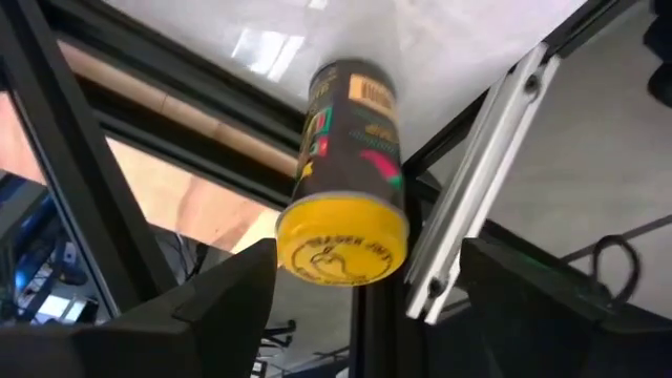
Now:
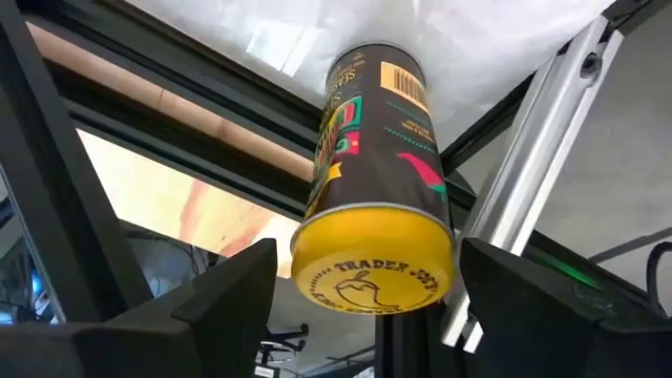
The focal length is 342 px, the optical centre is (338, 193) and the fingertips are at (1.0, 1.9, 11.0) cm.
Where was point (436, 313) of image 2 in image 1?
[402, 289]
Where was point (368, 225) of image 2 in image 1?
[336, 209]
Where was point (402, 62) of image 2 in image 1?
[372, 76]
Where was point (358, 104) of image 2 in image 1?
[329, 114]
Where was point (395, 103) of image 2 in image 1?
[360, 112]
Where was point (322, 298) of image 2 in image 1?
[303, 272]
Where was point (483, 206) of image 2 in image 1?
[444, 200]
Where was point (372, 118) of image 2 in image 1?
[339, 125]
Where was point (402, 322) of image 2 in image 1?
[374, 296]
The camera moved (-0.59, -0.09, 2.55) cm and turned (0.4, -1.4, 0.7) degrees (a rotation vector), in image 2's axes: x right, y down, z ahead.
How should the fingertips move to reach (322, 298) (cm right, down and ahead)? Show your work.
In image 1: (303, 272)
Lens distortion: small
Corrected for the turn = (303, 272) rotated by (-0.4, 1.4, -0.7) degrees = (312, 275)
Parallax in y = 275 - 298 = -23 px
Pixels from centre = 275 - 193 = 82 px
Depth = (focal length × move down - pixels from centre × move ahead) / parallax = (342 × (-0.09) - 82 × 2.55) / (-23) = (-30.78 - 209.1) / (-23) = -239.88 / (-23) = 10.4 cm
Right of the camera = (x - centre x) × depth / focal length = (322 - 338) × 10.4 / 342 = -0.5 cm
Down from the camera = (y - centre y) × depth / focal length = (298 - 193) × 10.4 / 342 = 3.2 cm
Offset = (right, down, depth) - fingertips = (-0.5, 3.2, 10.4) - (1.0, 1.9, 11.0) = (-1.5, 1.3, -0.6) cm
Between the fingers? maybe
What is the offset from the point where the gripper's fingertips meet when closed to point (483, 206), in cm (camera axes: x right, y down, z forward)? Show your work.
In image 1: (444, 200)
Lens distortion: small
Corrected for the turn = (444, 200) rotated by (-0.4, 1.4, -0.7) degrees = (453, 201)
Parallax in x = 453 - 483 = -30 px
Pixels from centre = 453 - 338 = 115 px
Depth = (focal length × move right - pixels from centre × move ahead) / parallax = (342 × (-0.59) - 115 × 2.55) / (-30) = (-201.78 - 293.25) / (-30) = -495.03 / (-30) = 16.5 cm
Right of the camera = (x - centre x) × depth / focal length = (483 - 338) × 16.5 / 342 = 7.0 cm
Down from the camera = (y - centre y) × depth / focal length = (206 - 193) × 16.5 / 342 = 0.6 cm
Offset = (right, down, depth) - fingertips = (7.0, 0.6, 16.5) - (1.0, 1.9, 11.0) = (6.0, -1.3, 5.5) cm
Between the fingers? no
